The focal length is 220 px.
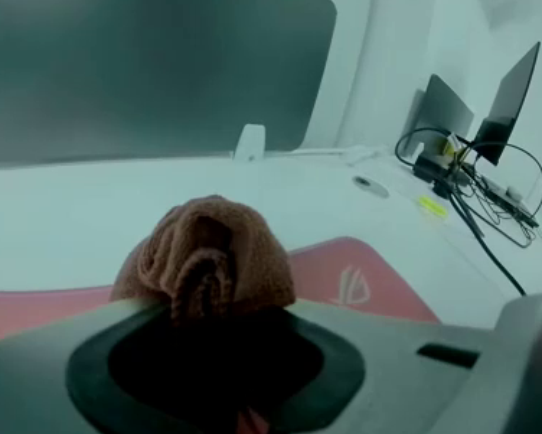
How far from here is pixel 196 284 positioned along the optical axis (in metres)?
0.08

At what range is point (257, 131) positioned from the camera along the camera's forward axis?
291mm

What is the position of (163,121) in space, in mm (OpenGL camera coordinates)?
(-122, 111, -215)

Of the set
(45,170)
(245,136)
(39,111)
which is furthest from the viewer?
(245,136)

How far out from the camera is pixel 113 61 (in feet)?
0.47

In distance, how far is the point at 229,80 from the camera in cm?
22.6

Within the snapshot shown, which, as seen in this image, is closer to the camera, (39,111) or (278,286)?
(278,286)

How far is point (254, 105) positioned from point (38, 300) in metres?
0.30

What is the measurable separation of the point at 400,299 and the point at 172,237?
19.2 centimetres

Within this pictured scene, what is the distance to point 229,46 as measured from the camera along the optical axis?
0.20m

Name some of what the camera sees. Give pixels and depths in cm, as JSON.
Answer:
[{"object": "cloth", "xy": [208, 255], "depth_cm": 8.4}]

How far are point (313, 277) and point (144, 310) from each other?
0.13m

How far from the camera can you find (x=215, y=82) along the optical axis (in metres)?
0.22

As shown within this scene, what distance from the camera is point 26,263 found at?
0.306 feet

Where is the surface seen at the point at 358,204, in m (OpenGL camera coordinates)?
(0.121, 0.016, -0.306)

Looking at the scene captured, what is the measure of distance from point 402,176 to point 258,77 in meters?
0.30

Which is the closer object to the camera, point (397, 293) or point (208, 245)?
point (208, 245)

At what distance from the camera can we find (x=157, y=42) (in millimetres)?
155
